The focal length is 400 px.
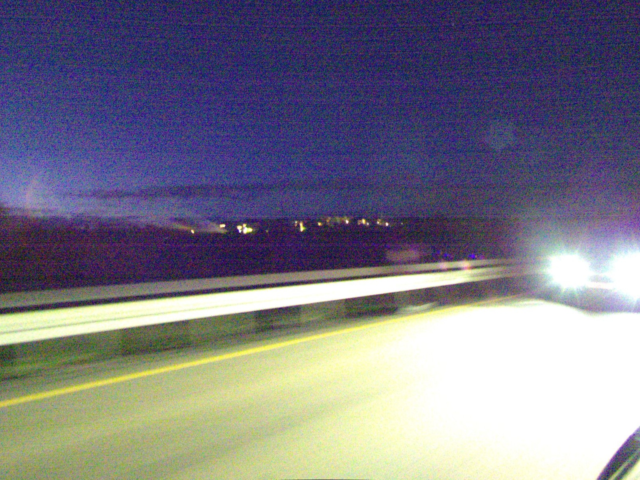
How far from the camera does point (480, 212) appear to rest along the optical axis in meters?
44.2

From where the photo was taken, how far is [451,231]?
143 ft

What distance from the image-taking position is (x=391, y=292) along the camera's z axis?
873 centimetres

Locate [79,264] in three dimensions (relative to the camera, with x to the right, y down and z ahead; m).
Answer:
(-6.51, 0.64, 10.92)

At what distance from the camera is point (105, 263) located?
1130cm

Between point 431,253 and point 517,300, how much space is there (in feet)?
120

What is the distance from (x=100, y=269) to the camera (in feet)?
36.0

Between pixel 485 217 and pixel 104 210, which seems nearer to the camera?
pixel 104 210

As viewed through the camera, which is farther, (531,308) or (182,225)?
(182,225)

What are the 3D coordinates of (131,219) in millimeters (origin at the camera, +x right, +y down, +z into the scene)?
(-29918, -3103, 63630)

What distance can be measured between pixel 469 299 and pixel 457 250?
115ft

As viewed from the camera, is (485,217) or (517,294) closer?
(517,294)

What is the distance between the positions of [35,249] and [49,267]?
2.62 feet

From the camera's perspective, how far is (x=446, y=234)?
1730 inches

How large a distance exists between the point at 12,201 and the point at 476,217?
4519cm

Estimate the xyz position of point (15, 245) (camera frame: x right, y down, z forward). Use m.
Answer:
(-8.05, 0.13, 10.67)

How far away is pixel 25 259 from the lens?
411 inches

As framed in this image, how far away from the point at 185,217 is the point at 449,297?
6753 centimetres

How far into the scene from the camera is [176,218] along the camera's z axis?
71978 millimetres

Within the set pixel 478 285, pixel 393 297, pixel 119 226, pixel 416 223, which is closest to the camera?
pixel 393 297

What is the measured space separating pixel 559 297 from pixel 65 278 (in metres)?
12.6

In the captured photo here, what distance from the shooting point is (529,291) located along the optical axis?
10949mm

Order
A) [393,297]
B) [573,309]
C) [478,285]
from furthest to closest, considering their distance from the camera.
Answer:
[478,285] > [393,297] > [573,309]
